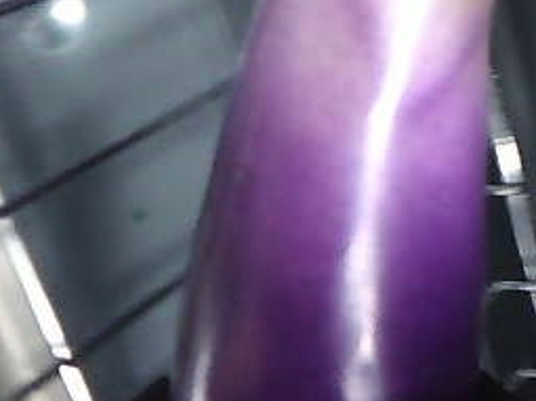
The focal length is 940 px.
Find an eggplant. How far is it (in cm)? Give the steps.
Location: (354, 288)
Endpoints: (209, 184), (484, 189)
Size in pixels = sqrt((484 - 209)^2 + (189 - 184)^2) = 275 px
Real size: about 2.9 cm
Depth = focal length * real size / size in pixels = 940 * 2.9 / 275 = 9.9 cm
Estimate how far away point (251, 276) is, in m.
0.093
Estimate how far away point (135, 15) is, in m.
0.226
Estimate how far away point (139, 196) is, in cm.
23.0
